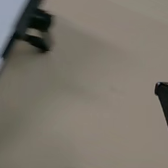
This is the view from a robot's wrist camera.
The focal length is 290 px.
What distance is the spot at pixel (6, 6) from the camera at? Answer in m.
0.180
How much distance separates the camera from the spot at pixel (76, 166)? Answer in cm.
23.1
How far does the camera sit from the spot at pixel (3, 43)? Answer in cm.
17.5
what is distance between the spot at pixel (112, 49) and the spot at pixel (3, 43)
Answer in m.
0.156
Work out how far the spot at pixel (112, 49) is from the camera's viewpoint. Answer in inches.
12.2
